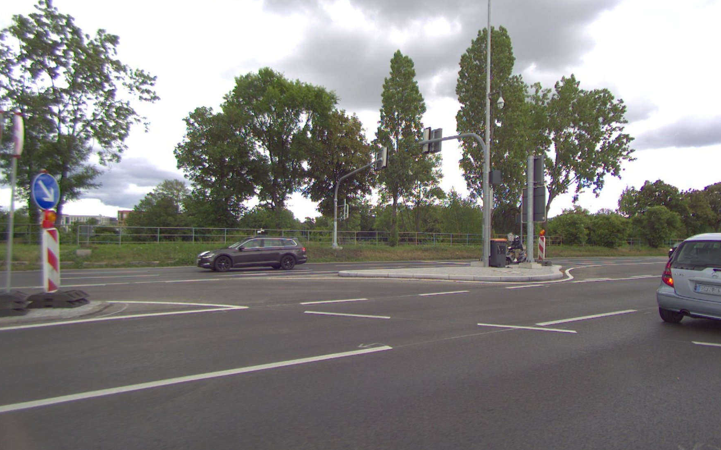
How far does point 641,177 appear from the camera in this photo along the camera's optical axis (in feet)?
238

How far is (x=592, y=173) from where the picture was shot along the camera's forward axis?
46.1 metres

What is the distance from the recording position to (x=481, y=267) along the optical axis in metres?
14.2

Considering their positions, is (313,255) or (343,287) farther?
(313,255)

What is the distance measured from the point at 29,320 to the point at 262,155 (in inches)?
1003

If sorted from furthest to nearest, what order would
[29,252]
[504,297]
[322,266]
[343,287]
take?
[29,252] > [322,266] > [343,287] > [504,297]

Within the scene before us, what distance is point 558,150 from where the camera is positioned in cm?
4723

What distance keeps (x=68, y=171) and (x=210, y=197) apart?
8.79 metres

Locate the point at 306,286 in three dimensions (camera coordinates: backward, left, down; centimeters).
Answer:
(-1060, 140, 155)

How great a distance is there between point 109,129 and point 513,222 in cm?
4639

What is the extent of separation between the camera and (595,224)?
47.0 meters

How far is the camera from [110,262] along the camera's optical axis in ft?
68.2

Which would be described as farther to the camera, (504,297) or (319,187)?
(319,187)

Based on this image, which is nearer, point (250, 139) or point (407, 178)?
point (250, 139)

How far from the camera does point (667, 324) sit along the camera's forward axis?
6.76 meters

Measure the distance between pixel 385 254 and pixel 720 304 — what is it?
24.4 metres

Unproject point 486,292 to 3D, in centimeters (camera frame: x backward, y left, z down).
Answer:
(-971, -305, 158)

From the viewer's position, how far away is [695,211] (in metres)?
70.2

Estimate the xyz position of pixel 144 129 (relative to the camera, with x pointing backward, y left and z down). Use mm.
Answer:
(-29387, 15499, -6541)

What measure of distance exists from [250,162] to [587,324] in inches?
1079

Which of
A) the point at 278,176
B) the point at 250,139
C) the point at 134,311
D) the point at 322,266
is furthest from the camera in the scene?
the point at 278,176

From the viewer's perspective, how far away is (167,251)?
22949 mm

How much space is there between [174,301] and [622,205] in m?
79.2
